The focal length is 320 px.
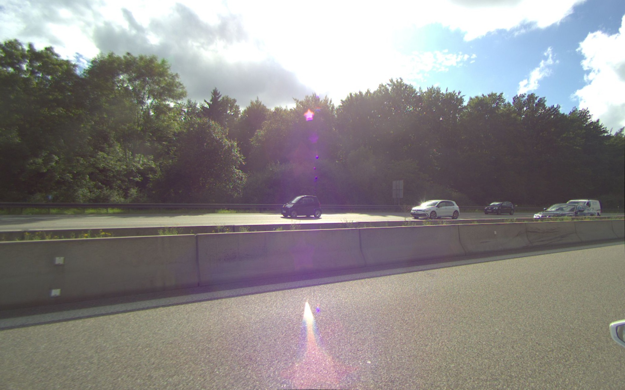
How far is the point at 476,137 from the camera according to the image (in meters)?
59.2

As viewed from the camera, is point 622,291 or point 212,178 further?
point 212,178

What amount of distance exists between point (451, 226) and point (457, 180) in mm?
53445

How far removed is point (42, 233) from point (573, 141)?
9928 cm

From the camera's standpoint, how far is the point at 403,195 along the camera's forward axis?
42.9 meters

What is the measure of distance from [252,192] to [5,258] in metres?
29.2

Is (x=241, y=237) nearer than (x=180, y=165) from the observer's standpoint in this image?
Yes

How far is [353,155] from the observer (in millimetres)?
40609

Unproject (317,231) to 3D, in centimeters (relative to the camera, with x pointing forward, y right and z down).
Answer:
(670, 5, 69)

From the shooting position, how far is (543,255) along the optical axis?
871cm

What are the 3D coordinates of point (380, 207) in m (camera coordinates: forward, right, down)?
(35.69, 7.26, 1.09)

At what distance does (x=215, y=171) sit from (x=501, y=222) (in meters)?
26.4

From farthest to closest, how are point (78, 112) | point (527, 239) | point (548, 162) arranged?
point (548, 162)
point (78, 112)
point (527, 239)

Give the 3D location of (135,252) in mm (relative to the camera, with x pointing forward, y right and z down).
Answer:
(5003, -2805, 829)

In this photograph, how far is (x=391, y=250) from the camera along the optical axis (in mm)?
7617

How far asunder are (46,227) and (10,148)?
29.9 m

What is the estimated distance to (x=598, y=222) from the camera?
45.3ft

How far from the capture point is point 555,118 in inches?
2540

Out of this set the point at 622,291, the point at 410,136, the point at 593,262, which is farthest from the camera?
the point at 410,136

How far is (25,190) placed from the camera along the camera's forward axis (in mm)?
25862

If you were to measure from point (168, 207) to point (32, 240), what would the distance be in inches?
874

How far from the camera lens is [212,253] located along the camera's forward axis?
18.3ft

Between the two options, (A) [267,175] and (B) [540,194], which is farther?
(B) [540,194]
